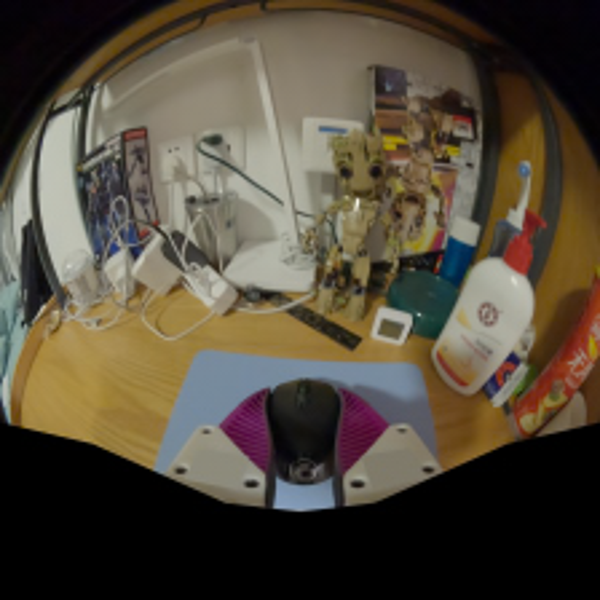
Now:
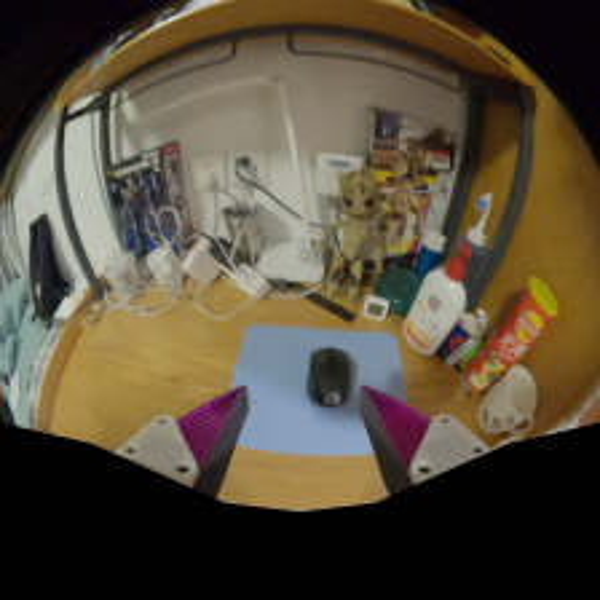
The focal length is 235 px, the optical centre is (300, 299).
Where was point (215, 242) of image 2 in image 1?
[167, 237]
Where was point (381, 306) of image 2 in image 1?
[400, 324]
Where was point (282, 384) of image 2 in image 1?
hidden
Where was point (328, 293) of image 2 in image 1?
[320, 306]
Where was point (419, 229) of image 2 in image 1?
[443, 217]
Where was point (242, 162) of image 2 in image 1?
[211, 140]
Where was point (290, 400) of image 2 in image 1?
hidden
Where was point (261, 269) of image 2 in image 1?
[228, 273]
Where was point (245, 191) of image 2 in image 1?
[216, 178]
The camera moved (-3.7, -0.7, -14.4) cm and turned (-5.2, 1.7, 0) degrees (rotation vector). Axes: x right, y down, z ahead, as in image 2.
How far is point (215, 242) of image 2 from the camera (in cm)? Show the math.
In image 1: (167, 237)
Lens distortion: too large to triangulate
Estimated depth ≈ 41.2 cm
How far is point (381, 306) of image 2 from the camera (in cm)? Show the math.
In image 1: (400, 324)
Lens distortion: too large to triangulate
Estimated depth ≈ 40.5 cm
